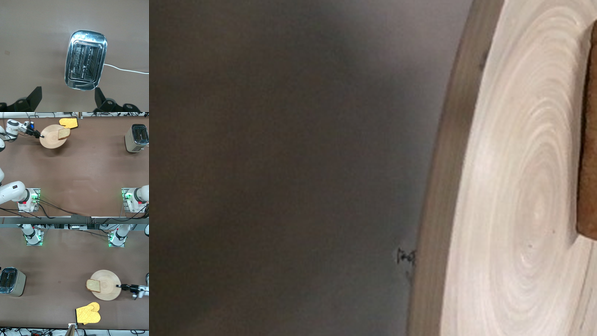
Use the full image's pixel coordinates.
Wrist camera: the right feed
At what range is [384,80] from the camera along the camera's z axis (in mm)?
341

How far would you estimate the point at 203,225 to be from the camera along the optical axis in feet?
0.76

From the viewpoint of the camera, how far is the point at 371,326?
1.147ft

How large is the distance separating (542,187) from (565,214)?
0.04 meters

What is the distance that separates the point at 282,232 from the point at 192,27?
0.325 ft

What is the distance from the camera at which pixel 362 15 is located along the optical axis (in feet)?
1.03

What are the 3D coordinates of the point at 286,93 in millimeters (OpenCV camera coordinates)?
(-38, -34, 266)

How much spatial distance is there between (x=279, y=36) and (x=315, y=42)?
2.7 centimetres

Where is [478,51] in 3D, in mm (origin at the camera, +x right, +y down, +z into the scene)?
(24, -26, 124)

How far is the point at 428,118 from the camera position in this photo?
39.6 cm

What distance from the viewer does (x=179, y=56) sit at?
214 millimetres

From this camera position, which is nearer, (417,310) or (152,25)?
(417,310)

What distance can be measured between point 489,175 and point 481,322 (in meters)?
0.05

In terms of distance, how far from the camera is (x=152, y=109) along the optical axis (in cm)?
20.7

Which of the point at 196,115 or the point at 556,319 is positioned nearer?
the point at 196,115

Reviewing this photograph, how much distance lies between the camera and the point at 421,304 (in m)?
0.12

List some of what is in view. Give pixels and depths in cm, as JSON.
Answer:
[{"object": "plate", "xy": [492, 242], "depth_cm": 19.7}]

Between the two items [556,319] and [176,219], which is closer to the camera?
[176,219]
